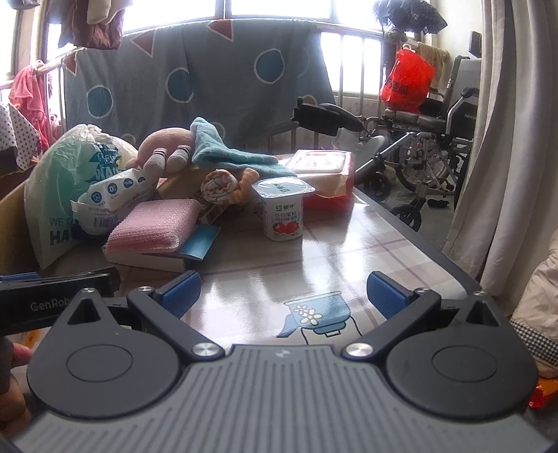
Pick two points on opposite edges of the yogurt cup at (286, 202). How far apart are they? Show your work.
Physical size: about 7.9 cm
Endpoints: (280, 177), (296, 237)
Size in the image = sqrt((296 - 280)^2 + (237 - 177)^2) = 62 px
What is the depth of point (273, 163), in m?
0.405
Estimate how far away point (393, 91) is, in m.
1.090
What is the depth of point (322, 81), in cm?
144.3
